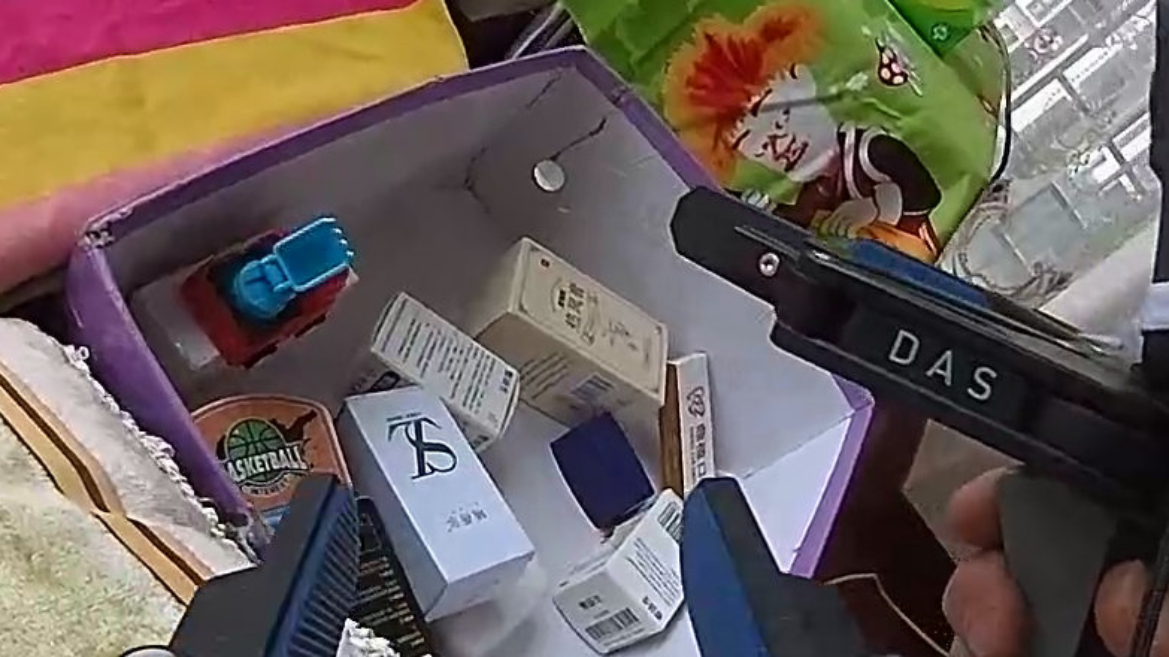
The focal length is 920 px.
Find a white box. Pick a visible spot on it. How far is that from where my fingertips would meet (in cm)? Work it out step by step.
Where the fingertips would meet: at (509, 494), depth ≈ 13.1 cm
White box: at (457, 541), depth ≈ 31.5 cm
Ahead = object depth − fingertip depth = 31.5 − 13.1 = 18.4 cm
Right of the fingertips ≈ -1.9 cm
Down from the fingertips ≈ 6.7 cm
Distance = √(ahead² + right² + down²) = √(18.4² + (-1.9)² + 6.7²) = 19.7 cm
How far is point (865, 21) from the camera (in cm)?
51.1
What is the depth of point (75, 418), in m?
0.188
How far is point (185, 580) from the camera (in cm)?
15.2
